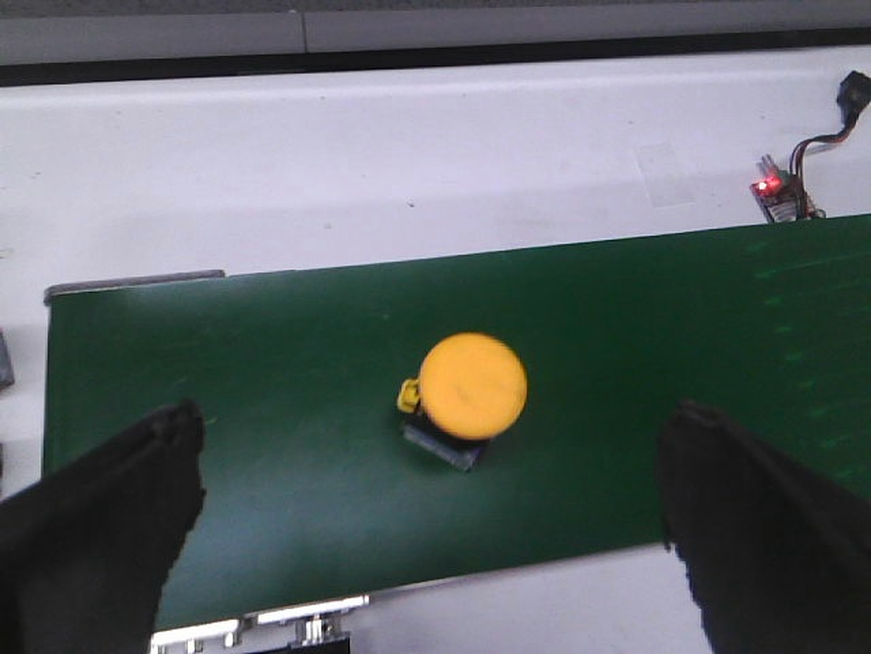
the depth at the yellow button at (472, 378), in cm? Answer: 25.6
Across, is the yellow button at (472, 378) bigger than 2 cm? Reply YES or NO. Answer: YES.
